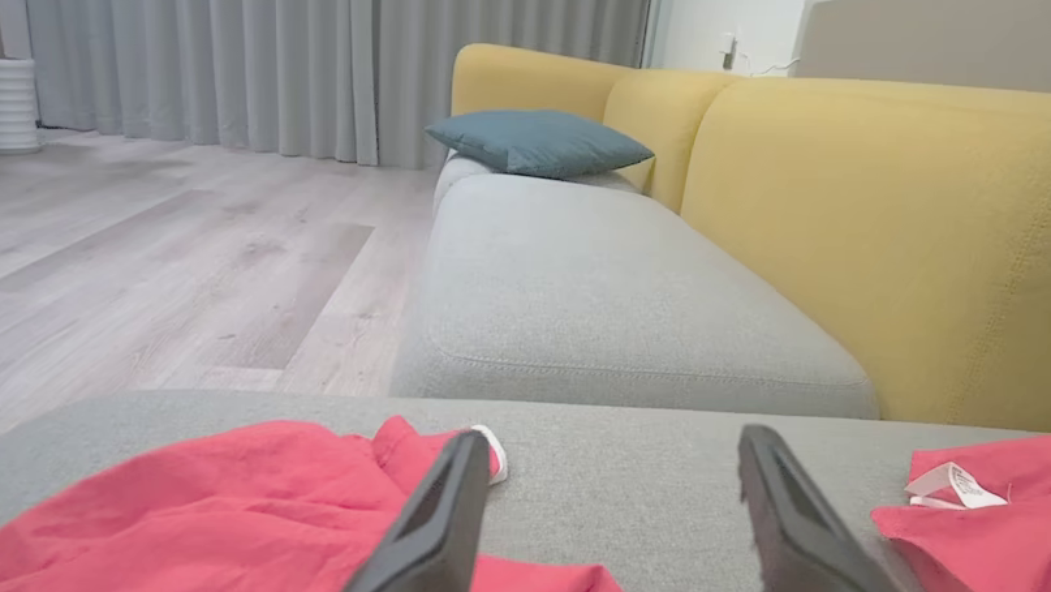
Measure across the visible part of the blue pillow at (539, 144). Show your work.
Real span ≈ 54.8 cm
Edges: (444, 144), (640, 144)
Span in the image = 640 − 444 = 196 px
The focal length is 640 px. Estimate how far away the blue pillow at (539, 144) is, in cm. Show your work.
Distance = focal length × real span ÷ span in the image = 640 × 54.8 ÷ 196 = 178.9 cm
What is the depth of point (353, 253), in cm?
198.0
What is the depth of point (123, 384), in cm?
110.2
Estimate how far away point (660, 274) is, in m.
0.89
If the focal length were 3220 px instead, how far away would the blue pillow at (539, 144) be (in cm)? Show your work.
Distance = focal length × real span ÷ span in the image = 3220 × 54.8 ÷ 196 = 900.3 cm
